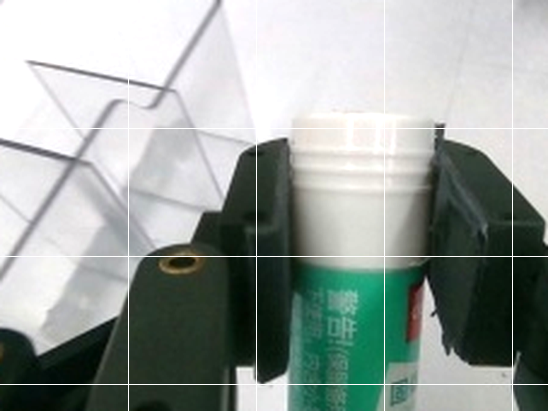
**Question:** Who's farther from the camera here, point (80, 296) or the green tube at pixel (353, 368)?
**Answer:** point (80, 296)

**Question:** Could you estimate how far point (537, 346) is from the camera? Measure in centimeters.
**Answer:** 7.2cm

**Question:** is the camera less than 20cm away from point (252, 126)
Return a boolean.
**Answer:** false

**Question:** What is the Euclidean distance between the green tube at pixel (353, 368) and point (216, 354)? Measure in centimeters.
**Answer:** 3.9cm

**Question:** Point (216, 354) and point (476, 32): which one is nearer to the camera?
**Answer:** point (216, 354)

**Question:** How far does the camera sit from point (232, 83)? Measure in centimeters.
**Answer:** 22.0cm

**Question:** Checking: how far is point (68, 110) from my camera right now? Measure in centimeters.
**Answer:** 21.5cm

